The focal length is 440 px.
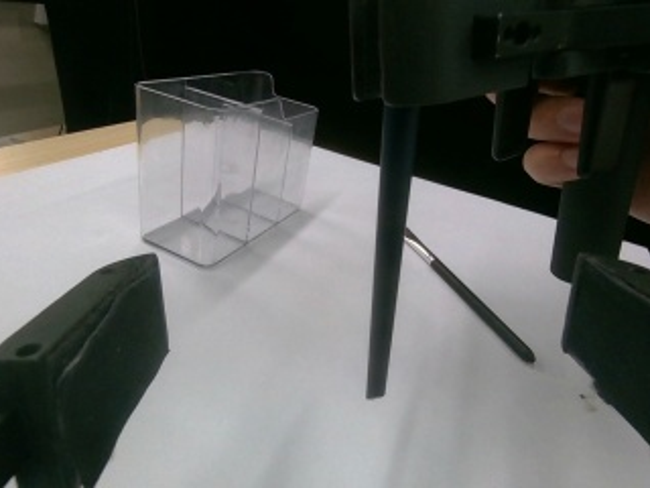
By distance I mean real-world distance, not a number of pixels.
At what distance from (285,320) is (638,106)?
184 millimetres

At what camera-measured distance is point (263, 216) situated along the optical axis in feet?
1.031

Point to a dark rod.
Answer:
(388, 253)

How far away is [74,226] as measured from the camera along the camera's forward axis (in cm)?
28.8

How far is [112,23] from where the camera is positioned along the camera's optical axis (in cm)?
104.0

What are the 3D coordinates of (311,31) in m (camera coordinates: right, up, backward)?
(-0.025, 0.397, -0.823)

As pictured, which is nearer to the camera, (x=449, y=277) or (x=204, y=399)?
(x=204, y=399)

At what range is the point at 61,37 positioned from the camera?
1107mm

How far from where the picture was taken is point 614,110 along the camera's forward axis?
4.66 inches

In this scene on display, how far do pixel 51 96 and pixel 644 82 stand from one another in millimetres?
1690

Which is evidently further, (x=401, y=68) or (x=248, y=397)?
(x=248, y=397)

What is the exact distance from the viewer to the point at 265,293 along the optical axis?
265mm

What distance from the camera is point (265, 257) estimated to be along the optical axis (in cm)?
29.9

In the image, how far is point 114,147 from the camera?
17.66 inches

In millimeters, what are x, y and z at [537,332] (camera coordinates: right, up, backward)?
(135, -56, -281)

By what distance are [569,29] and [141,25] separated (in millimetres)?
1153

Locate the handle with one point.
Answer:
(378, 391)

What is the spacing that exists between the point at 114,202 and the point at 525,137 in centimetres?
28.5

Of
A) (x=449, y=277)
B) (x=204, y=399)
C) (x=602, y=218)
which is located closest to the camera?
(x=602, y=218)
